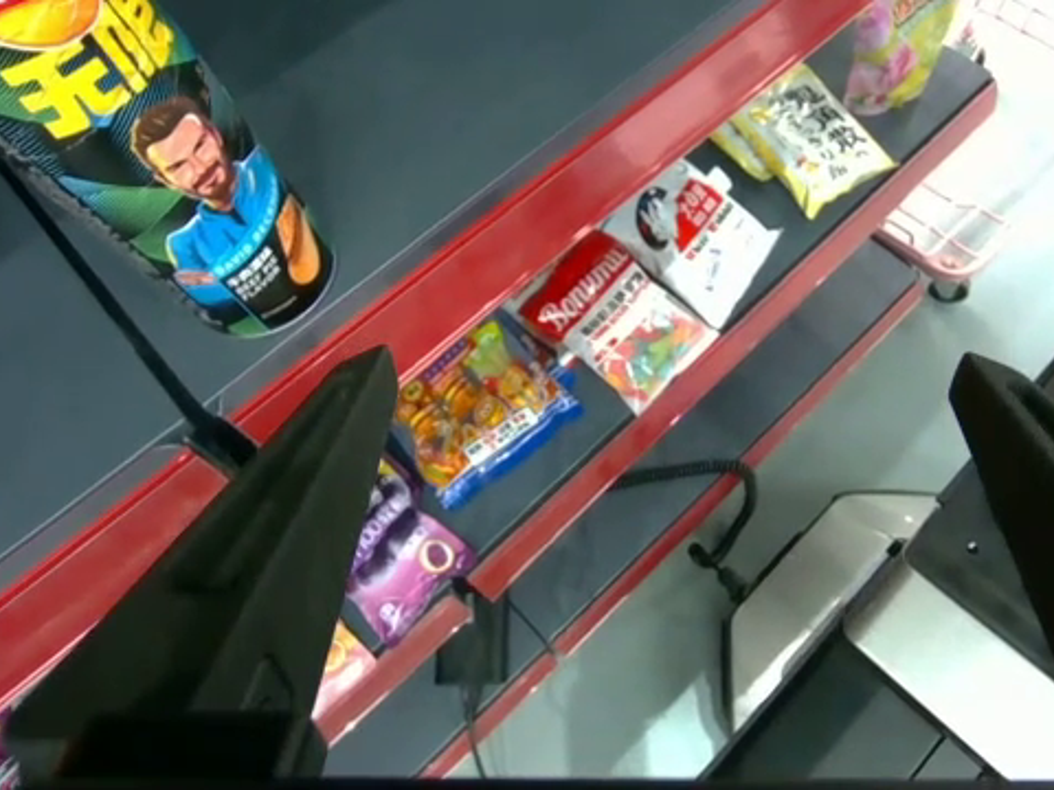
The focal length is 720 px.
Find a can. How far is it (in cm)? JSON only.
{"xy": [71, 77], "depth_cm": 18.9}
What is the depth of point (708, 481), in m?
1.113
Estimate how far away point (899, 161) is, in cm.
84.1
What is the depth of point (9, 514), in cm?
27.8
